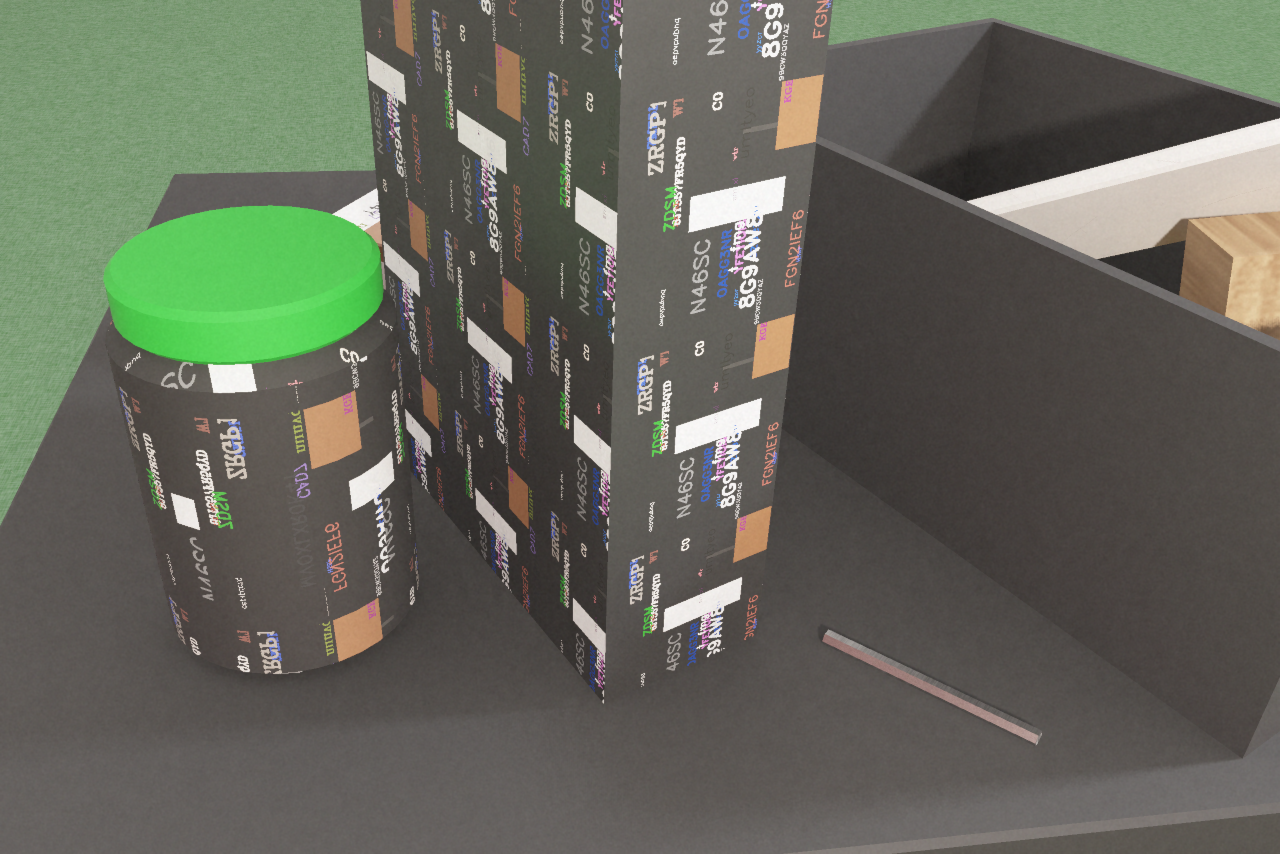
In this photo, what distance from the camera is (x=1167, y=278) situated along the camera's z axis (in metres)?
0.53

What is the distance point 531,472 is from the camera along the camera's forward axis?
0.35 metres

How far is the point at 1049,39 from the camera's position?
1.801ft

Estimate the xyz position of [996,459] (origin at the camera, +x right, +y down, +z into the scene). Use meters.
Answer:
(0.117, 0.011, 0.387)

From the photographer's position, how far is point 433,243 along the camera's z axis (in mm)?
363

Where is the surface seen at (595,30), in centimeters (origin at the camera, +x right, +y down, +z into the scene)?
(-0.9, -8.5, 25.2)

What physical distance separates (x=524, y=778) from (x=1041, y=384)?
194mm

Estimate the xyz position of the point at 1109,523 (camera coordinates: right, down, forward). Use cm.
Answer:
(14.2, 2.9, 35.7)

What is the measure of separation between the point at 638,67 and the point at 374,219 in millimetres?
257

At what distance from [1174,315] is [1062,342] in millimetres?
38

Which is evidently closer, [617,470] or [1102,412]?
[617,470]

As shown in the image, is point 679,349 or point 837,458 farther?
point 837,458

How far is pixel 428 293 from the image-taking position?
0.38 metres

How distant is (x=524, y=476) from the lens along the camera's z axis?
35.2 cm

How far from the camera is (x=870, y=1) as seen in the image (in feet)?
12.82

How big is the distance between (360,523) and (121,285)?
0.09 metres

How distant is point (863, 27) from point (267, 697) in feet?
11.84

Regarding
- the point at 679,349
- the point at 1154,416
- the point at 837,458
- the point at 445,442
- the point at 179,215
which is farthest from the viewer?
the point at 179,215

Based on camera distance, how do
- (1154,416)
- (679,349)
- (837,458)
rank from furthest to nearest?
(837,458) → (1154,416) → (679,349)

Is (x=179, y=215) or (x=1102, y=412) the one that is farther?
(x=179, y=215)

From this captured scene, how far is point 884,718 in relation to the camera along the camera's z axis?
34.9 centimetres

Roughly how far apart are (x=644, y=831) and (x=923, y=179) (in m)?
0.39

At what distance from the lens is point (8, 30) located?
325.1 cm
